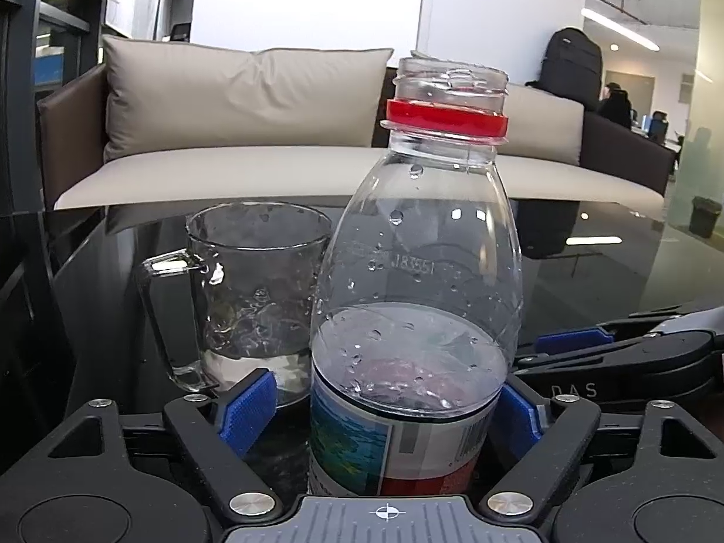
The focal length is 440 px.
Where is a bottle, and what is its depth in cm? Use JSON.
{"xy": [418, 291], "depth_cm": 11.5}
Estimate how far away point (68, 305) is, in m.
0.314
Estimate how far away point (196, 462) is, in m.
0.071
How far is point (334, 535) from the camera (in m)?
0.055
